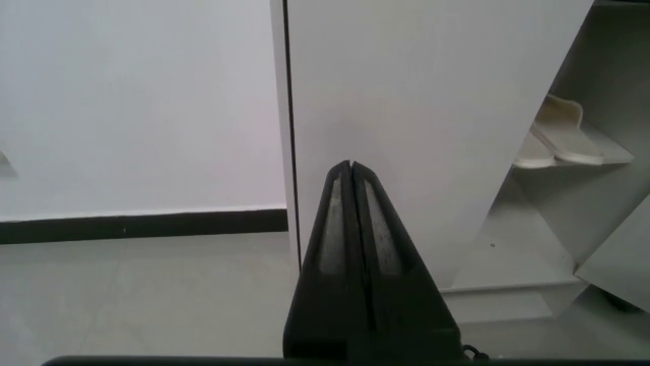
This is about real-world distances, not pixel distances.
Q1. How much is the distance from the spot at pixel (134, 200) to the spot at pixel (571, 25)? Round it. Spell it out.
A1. thirty inches

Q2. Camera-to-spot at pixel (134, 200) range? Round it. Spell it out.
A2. twenty-eight inches

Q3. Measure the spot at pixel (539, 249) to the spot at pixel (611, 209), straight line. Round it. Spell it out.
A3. five inches

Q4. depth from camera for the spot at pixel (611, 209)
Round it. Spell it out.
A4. twenty inches

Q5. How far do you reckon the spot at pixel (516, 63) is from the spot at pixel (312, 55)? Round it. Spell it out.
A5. seven inches

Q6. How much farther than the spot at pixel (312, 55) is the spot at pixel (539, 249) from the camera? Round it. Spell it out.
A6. fourteen inches

